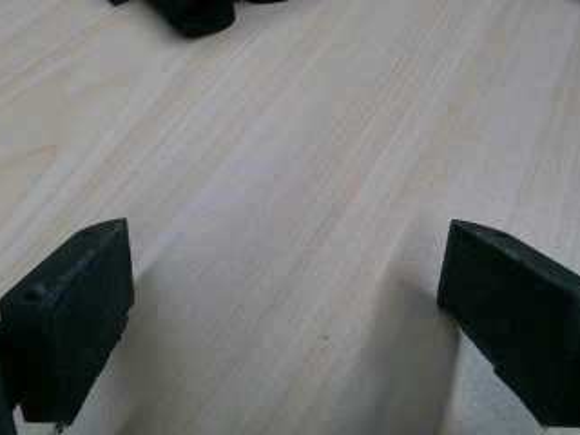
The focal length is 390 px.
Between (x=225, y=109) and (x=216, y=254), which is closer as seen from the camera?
(x=216, y=254)

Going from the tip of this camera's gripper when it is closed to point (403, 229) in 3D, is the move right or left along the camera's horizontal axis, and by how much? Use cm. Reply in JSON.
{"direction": "right", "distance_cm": 3.4}

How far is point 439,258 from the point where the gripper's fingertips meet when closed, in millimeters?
43

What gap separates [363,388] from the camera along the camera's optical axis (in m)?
0.097

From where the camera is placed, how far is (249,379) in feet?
0.310

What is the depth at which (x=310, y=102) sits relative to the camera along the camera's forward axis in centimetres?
13.8

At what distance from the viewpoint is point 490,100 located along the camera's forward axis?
0.480ft

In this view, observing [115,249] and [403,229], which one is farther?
[403,229]

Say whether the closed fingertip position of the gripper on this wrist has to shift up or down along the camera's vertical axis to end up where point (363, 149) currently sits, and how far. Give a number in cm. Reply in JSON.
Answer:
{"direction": "up", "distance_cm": 2.9}

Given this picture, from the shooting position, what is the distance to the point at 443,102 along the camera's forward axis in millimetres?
144

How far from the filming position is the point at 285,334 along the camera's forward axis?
0.330 feet

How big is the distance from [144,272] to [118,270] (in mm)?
26

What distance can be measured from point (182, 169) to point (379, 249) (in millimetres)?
64

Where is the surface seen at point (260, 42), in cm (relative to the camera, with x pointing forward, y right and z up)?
(15.1, -1.2, 6.8)

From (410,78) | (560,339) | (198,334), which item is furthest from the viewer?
(410,78)

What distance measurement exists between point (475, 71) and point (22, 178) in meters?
0.162

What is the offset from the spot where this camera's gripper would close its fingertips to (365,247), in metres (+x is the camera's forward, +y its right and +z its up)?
(0.001, 0.022, -0.002)

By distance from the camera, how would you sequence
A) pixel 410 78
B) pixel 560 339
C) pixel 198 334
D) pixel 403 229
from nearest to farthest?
pixel 560 339
pixel 198 334
pixel 403 229
pixel 410 78

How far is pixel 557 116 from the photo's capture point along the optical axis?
5.72 inches

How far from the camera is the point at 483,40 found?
0.162 m

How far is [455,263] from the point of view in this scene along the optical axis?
9.0 centimetres

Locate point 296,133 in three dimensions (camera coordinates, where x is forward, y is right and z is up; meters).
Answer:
(0.131, 0.002, 0.028)

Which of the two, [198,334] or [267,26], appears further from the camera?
[267,26]

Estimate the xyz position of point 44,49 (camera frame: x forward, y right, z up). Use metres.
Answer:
(0.139, -0.093, 0.064)

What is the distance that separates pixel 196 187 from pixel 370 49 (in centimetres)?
8.9

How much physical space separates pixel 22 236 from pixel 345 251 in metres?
0.092
